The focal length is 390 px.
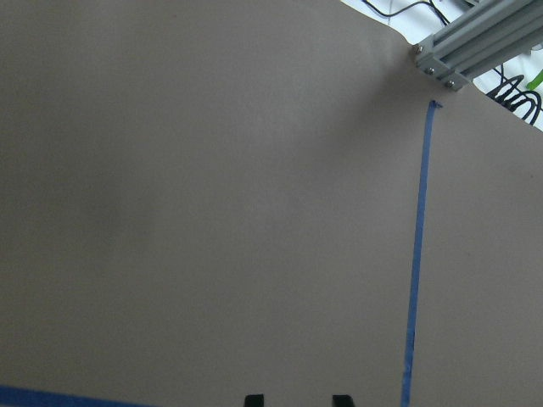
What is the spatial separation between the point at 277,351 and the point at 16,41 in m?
0.28

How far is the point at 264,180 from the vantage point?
0.32m

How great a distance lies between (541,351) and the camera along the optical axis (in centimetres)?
43.6

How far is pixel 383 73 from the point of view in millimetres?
412

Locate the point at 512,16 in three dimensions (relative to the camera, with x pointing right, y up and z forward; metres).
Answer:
(0.218, 0.172, 0.356)

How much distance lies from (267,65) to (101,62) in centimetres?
13.6

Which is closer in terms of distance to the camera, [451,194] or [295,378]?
[295,378]

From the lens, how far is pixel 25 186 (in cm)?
24.0

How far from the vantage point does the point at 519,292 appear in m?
0.44

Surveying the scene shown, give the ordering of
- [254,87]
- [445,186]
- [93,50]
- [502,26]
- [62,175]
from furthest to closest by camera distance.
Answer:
[445,186] > [502,26] > [254,87] > [93,50] > [62,175]

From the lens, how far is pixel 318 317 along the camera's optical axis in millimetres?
314

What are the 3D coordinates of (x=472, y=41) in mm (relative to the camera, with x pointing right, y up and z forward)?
(199, 163, 390)

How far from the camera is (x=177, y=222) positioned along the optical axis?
0.28 m

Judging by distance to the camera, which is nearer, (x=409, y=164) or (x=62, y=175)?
(x=62, y=175)

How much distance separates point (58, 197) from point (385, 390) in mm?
291

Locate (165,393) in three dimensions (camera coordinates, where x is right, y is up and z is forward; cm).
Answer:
(-6.8, -12.0, 25.1)

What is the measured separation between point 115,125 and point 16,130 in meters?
0.06

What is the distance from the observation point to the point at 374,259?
0.35m

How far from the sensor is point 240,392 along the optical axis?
0.894ft

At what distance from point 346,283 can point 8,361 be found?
0.789 feet

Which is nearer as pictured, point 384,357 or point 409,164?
point 384,357

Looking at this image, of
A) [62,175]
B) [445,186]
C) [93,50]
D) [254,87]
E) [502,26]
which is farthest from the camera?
[445,186]

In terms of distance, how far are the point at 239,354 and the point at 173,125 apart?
6.82 inches
